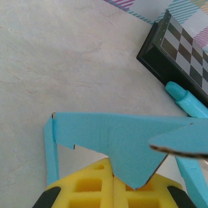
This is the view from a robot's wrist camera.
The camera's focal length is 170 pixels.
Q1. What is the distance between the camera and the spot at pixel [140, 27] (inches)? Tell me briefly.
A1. 14.8 inches from the camera.

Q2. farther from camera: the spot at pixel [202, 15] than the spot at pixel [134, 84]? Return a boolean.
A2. True

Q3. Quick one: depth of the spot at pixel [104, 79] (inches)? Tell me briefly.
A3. Approximately 9.8 inches.

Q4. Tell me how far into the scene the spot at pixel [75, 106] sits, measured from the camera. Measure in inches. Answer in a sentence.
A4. The depth is 8.0 inches.

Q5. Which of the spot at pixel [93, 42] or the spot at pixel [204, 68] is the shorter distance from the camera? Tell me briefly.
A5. The spot at pixel [93, 42], by the look of it.

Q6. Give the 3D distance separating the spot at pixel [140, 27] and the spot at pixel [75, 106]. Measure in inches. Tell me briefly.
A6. About 10.6 inches apart.

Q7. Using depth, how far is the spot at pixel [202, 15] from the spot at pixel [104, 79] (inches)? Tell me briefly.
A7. Close to 15.7 inches.

